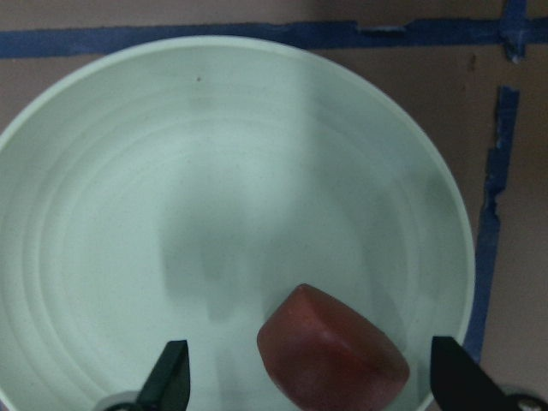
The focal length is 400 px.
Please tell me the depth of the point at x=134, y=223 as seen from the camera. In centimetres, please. 17.5 cm
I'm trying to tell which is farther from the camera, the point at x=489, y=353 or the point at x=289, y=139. The point at x=489, y=353
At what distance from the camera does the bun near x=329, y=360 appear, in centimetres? 16.1 cm
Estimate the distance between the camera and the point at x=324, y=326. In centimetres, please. 16.2 cm
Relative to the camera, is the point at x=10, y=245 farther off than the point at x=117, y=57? Yes
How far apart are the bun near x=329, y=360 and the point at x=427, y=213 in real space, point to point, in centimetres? 7.4 cm
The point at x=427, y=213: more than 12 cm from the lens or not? Yes
